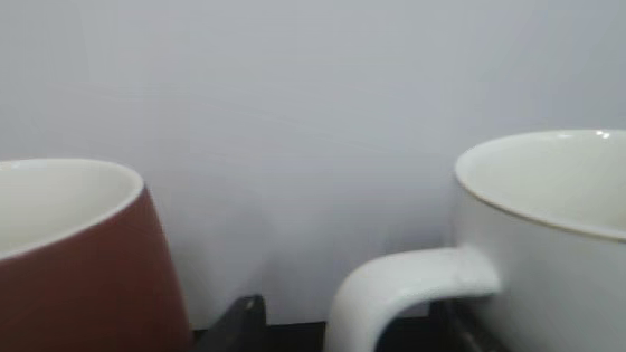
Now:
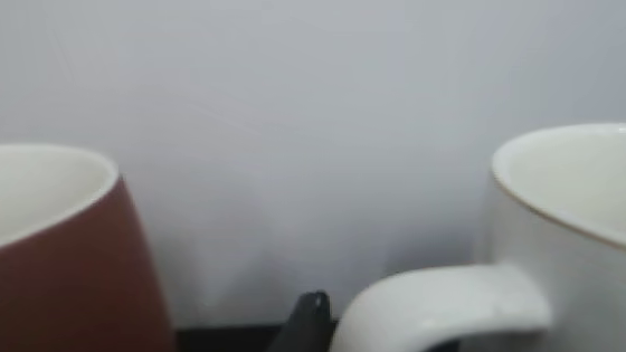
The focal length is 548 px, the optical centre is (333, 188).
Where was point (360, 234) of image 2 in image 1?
[360, 231]
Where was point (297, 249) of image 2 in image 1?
[303, 247]
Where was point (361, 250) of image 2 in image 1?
[362, 246]
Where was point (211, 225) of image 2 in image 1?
[225, 226]
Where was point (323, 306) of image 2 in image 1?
on the gripper
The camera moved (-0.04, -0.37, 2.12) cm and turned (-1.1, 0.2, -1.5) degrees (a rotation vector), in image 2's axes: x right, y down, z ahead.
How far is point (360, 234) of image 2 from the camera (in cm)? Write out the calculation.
In image 1: (360, 231)
Lens distortion: small
With the camera's turn undone = (360, 231) rotated by (1.1, -0.2, 1.5) degrees = (357, 221)
Shift in y = 221 − 234 = -13 px
Pixels from centre = 221 − 188 = 33 px
Depth = (focal length × move down − pixels from centre × move ahead) / shift = (548 × (-0.37) − 33 × 2.12) / (-13) = (-202.76 − 69.96) / (-13) = -272.72 / (-13) = 21.0 cm
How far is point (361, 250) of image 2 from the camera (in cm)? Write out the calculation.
In image 1: (362, 246)
Lens distortion: small
With the camera's turn undone = (362, 246) rotated by (1.1, -0.2, 1.5) degrees = (359, 236)
Shift in y = 236 − 250 = -14 px
Pixels from centre = 236 − 188 = 48 px
Depth = (focal length × move down − pixels from centre × move ahead) / shift = (548 × (-0.37) − 48 × 2.12) / (-14) = (-202.76 − 101.76) / (-14) = -304.52 / (-14) = 21.8 cm
